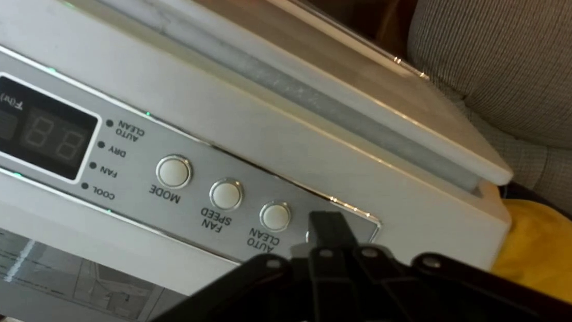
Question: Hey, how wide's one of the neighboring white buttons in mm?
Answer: 15 millimetres

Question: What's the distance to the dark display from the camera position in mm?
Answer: 159 millimetres

